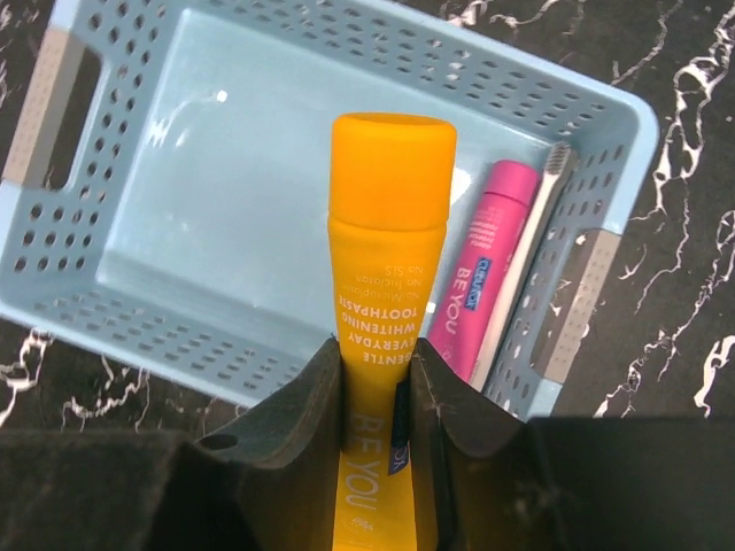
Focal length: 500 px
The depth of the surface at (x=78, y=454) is 3 cm.
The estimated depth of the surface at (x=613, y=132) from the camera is 26 cm.
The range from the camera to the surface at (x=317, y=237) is 33 cm.
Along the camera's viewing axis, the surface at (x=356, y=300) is 11 cm out.
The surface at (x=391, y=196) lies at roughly 10 cm from the camera.
